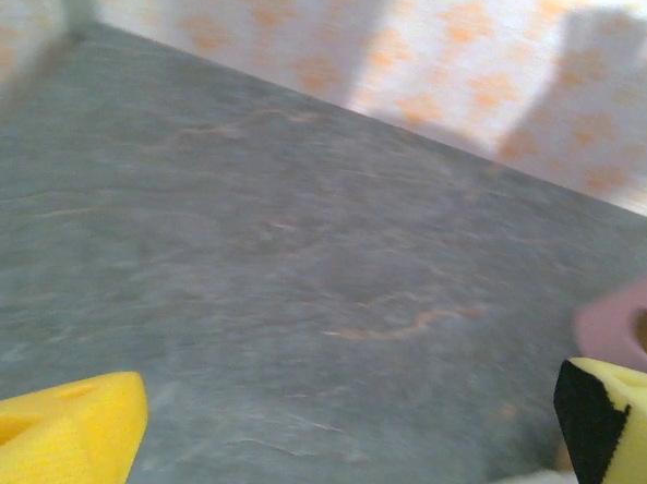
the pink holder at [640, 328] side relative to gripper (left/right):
Right.
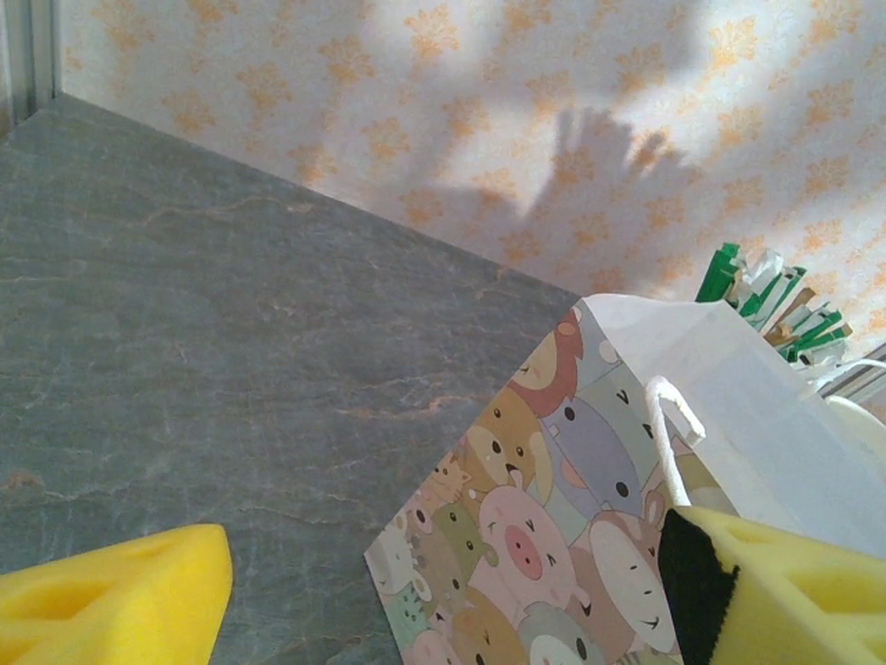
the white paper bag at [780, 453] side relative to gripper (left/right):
Right.
